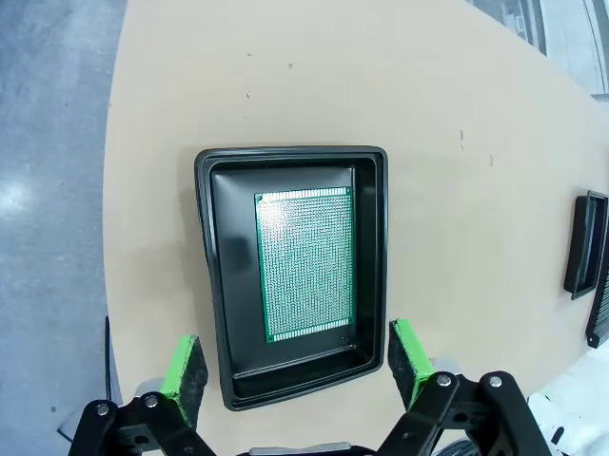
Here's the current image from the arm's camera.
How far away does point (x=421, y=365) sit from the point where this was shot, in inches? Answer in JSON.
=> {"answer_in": 4.3}
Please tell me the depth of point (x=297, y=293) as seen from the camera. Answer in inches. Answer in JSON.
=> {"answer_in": 10.7}
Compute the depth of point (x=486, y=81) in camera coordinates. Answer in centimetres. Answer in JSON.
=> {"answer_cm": 32.7}
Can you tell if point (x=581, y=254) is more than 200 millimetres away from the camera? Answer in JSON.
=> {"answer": true}
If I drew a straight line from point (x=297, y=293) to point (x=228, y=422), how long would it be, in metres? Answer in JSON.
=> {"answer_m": 0.134}
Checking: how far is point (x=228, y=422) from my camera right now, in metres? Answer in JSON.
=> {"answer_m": 0.266}
